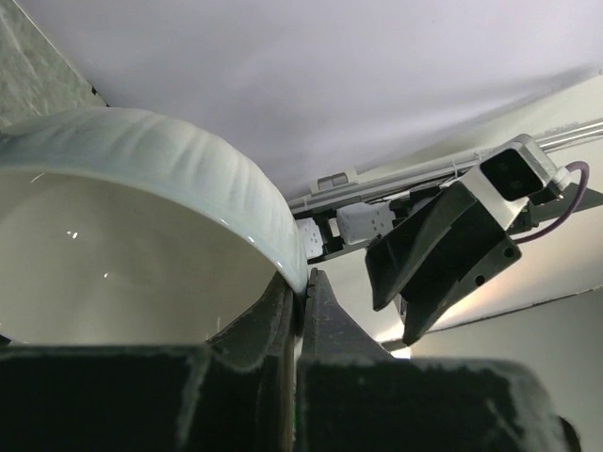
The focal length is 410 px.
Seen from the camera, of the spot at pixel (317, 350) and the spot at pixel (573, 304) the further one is the spot at pixel (573, 304).
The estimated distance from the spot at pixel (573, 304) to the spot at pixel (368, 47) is 2.567 m.
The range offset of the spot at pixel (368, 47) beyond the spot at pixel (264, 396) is 0.569 m.
